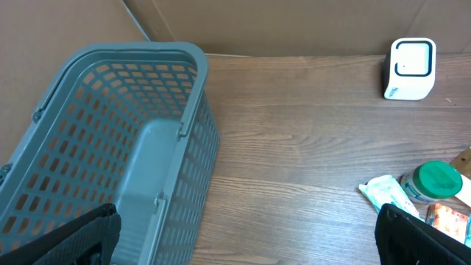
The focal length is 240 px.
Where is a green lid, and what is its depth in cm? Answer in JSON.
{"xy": [437, 177], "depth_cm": 42.1}
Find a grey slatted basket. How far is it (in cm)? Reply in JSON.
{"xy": [118, 146], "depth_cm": 59.4}
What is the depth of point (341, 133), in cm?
57.8
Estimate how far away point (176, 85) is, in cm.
50.5
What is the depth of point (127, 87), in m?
0.550
